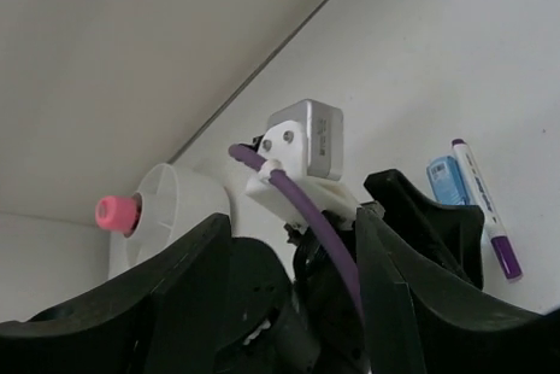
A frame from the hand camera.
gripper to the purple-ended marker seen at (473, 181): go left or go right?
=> Right
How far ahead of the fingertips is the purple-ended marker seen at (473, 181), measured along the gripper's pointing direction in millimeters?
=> 152 millimeters
